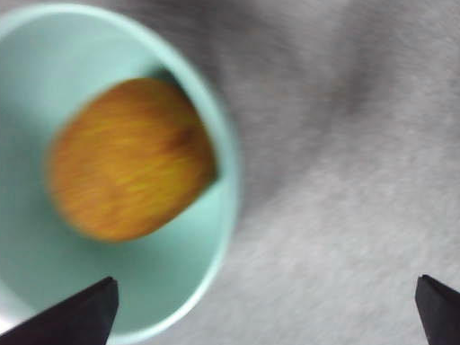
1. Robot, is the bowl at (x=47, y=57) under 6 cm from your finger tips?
no
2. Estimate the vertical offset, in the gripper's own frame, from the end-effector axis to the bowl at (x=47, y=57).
up by 6.4 cm
